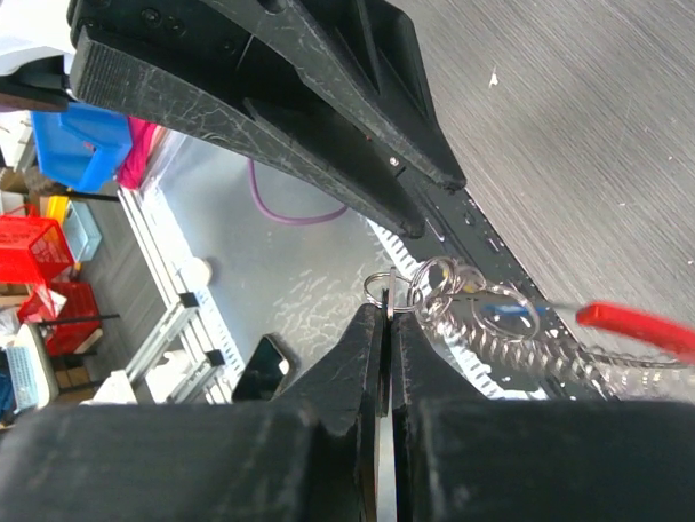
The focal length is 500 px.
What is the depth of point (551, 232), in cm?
50.7
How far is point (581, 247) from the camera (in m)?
0.49
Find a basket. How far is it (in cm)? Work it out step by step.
Location: (10, 247)
Edges: (14, 216), (14, 283)
Apparent size = 283 - 216 = 67 px
Real size ~ 36.7 cm
Distance from the camera = focal length * real size / apparent size = 500 * 36.7 / 67 = 273.9 cm
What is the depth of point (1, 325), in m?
2.70
